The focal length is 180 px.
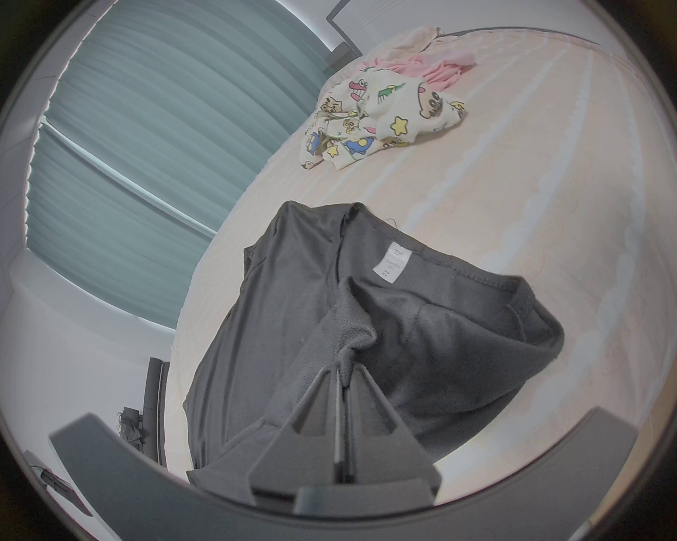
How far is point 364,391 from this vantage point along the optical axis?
0.210 ft

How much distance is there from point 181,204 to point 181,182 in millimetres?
177

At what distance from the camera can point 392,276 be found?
13.9cm

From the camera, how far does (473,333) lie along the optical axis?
8.4 centimetres

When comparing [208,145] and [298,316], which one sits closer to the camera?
[298,316]

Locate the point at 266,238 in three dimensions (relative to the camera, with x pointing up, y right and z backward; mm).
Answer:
(52, -118, -285)

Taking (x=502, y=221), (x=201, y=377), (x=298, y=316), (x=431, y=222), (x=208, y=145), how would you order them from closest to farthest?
(x=502, y=221) → (x=431, y=222) → (x=298, y=316) → (x=201, y=377) → (x=208, y=145)

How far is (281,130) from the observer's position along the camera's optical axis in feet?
3.84

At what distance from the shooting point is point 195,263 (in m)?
1.51

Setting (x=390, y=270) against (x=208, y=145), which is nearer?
(x=390, y=270)

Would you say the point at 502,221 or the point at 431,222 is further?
the point at 431,222

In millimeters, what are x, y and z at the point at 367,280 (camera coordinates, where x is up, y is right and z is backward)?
(-9, 25, -150)

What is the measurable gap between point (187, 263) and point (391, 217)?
6.534 feet

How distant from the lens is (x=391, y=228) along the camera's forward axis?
0.513ft

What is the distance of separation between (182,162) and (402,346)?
68.49 inches

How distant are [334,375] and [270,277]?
206mm

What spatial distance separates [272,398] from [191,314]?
0.75m

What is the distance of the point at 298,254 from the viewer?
0.744 ft

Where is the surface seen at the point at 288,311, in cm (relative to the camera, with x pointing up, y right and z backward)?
(-4.7, -5.6, -20.1)

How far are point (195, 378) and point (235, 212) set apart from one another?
2.782 feet

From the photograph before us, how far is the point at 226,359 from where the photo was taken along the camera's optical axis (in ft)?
0.82

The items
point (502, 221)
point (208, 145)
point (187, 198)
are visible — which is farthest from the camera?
point (187, 198)

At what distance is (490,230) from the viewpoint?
0.339 feet
